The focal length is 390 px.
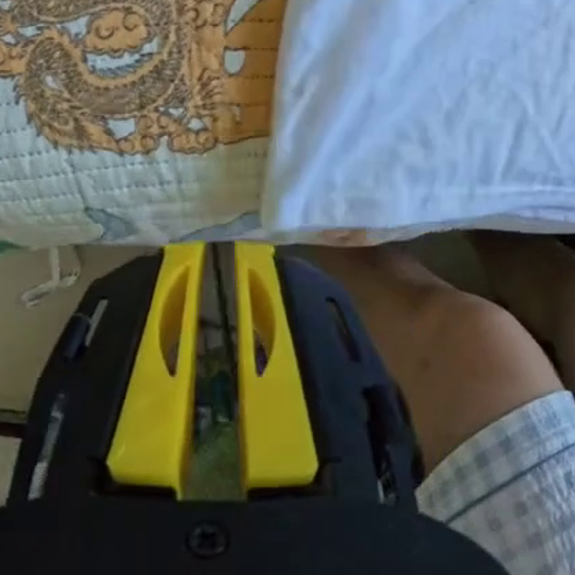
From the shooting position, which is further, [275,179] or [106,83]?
[275,179]

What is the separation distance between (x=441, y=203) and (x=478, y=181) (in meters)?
0.03

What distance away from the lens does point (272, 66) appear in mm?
150

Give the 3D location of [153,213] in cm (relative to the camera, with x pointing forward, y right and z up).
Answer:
(18.8, -6.9, 3.8)

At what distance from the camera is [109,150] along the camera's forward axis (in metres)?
0.15

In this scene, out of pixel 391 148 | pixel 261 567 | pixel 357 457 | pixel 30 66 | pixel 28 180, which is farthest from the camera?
pixel 391 148

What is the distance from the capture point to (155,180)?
172mm

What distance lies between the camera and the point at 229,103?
0.509 ft

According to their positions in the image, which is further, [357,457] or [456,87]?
[456,87]

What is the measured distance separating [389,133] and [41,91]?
0.541 ft

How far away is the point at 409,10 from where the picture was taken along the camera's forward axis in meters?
0.14

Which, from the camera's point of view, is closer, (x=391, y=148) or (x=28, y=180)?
(x=28, y=180)

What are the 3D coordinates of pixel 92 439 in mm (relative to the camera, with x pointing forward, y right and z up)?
(63, -35, -29)

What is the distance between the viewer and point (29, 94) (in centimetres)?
12.5

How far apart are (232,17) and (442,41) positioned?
0.331ft

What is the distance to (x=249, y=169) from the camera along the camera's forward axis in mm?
178

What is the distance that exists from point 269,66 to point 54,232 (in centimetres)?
14.6

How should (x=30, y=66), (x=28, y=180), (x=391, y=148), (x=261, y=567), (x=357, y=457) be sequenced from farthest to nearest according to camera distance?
(x=391, y=148) > (x=28, y=180) > (x=30, y=66) > (x=357, y=457) > (x=261, y=567)

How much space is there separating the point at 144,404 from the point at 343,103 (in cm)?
14.9

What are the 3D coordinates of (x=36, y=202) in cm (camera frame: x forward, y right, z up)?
(16.2, -12.5, 4.1)

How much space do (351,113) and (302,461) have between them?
0.500 ft

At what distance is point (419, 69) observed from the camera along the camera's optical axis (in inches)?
6.36

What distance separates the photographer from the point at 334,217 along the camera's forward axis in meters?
0.19
